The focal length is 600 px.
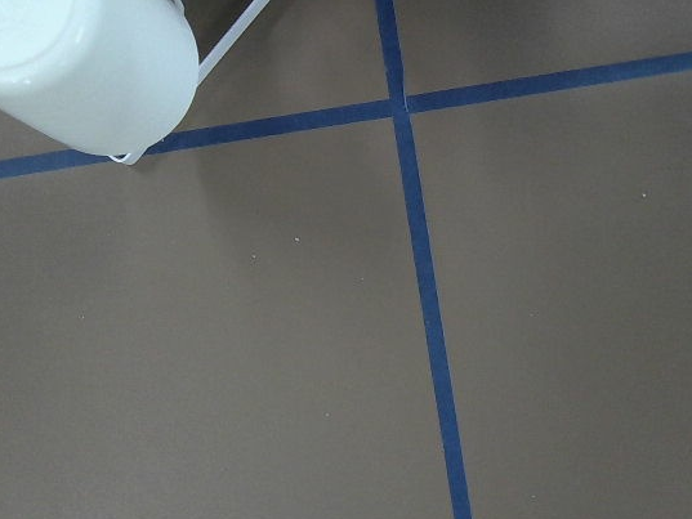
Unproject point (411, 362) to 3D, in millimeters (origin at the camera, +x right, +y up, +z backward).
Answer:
(36, -57, -332)

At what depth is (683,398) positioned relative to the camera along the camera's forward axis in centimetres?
33.3

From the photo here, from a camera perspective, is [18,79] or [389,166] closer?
[18,79]

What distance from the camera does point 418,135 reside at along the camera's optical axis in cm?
32.5

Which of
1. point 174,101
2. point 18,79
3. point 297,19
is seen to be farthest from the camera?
point 297,19

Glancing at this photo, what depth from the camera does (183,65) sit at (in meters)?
0.228

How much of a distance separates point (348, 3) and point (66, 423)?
278 mm

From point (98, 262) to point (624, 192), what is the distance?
290 mm

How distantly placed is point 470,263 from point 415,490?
0.427 feet

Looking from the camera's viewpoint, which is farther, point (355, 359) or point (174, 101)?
point (355, 359)

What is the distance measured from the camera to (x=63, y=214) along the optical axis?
0.327 metres

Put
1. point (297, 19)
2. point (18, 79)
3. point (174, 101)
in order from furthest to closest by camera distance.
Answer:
point (297, 19) > point (174, 101) > point (18, 79)

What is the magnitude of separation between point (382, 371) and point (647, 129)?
0.644ft

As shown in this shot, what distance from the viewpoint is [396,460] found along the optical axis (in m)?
0.335

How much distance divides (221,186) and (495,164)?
0.494ft

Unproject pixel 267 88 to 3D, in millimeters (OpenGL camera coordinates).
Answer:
(-43, 93, -324)

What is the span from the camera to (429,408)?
1.093ft

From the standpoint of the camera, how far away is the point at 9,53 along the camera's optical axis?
0.540ft

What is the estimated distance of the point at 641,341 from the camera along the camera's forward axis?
331 mm

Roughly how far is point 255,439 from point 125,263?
0.121m

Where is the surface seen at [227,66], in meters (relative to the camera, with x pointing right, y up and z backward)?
(-0.064, 0.105, -0.323)

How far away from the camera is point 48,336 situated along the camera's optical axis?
0.330 m

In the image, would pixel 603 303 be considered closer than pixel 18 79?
No
